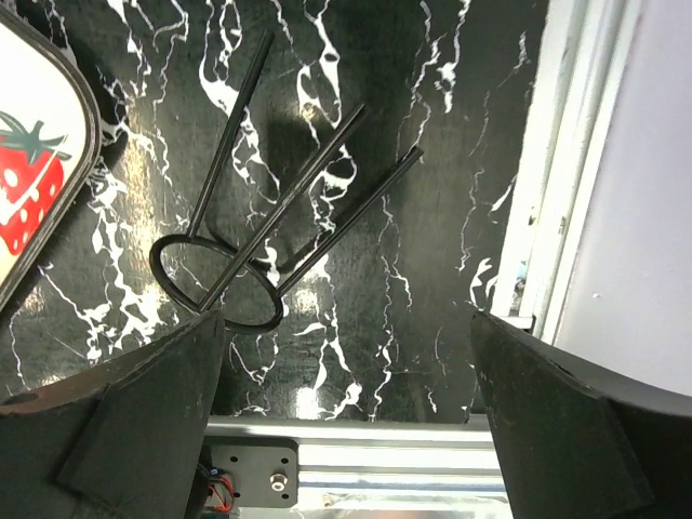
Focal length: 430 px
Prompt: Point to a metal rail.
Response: [356, 454]

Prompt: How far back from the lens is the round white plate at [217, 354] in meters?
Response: no round white plate visible

